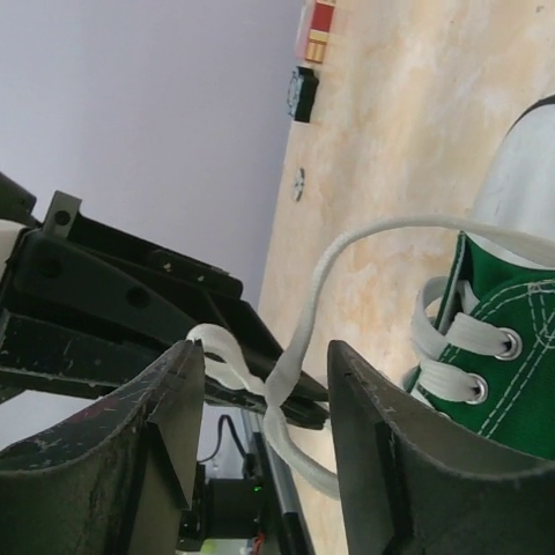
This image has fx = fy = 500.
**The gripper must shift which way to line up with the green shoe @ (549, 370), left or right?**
Right

